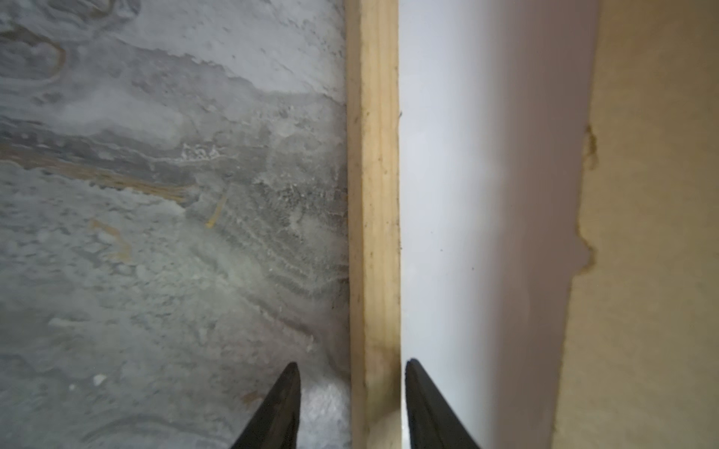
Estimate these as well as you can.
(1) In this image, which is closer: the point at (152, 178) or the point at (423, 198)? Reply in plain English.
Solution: The closer one is the point at (152, 178).
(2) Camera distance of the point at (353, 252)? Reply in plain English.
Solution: Depth: 0.097 m.
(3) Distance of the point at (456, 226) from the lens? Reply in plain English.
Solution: The camera is 0.113 m from the point at (456, 226).
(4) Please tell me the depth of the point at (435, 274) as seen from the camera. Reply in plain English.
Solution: The depth is 0.113 m.
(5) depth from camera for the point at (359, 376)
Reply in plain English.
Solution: Approximately 0.094 m.
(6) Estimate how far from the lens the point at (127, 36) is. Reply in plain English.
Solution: Maybe 0.085 m.
